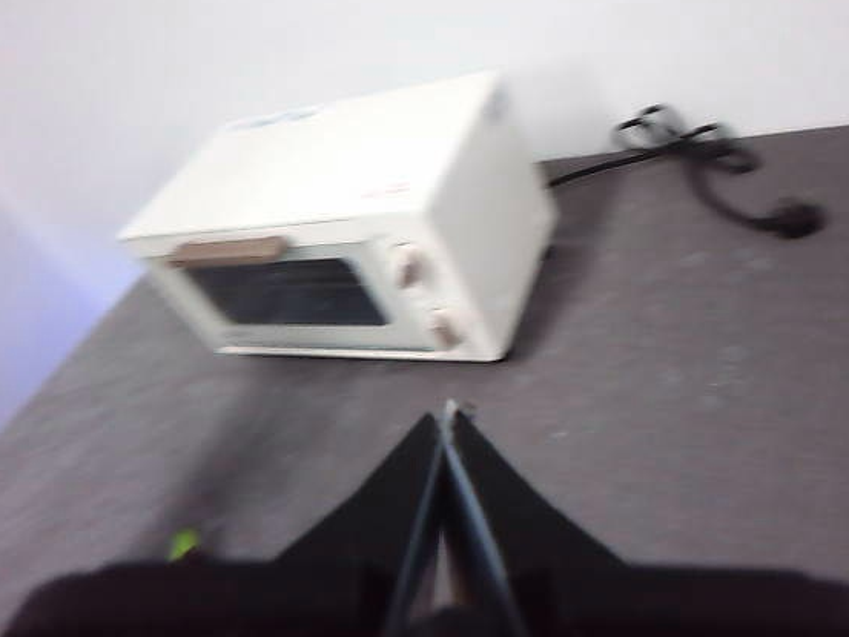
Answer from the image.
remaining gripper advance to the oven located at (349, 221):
40.8 centimeters
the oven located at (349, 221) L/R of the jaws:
Left
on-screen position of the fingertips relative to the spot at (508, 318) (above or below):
Below
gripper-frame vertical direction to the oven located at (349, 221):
Down
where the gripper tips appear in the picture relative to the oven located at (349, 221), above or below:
Below
